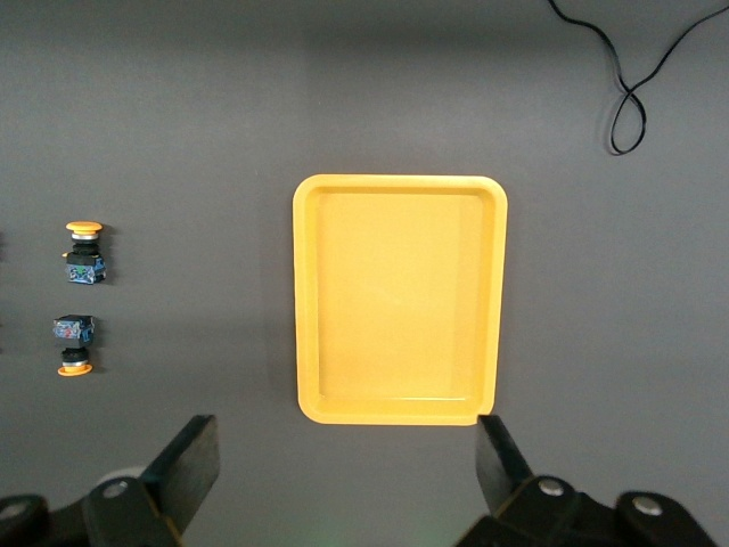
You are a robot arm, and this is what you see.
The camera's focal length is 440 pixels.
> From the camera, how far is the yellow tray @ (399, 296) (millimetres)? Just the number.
595
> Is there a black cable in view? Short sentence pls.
Yes, a black cable is in view.
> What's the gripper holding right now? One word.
Nothing
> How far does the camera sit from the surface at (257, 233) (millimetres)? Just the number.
585
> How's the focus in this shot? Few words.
Mostly sharp
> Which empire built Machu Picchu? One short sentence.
The Inca Empire built Machu Picchu.
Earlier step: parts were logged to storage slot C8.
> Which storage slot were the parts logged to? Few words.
Slot C8
